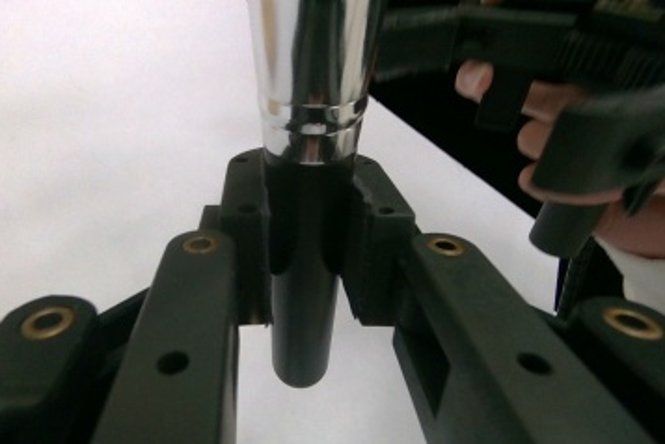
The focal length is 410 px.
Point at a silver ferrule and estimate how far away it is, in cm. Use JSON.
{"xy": [313, 34], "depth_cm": 7.0}
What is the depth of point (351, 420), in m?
0.196
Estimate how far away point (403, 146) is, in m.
0.411
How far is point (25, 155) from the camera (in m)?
0.217
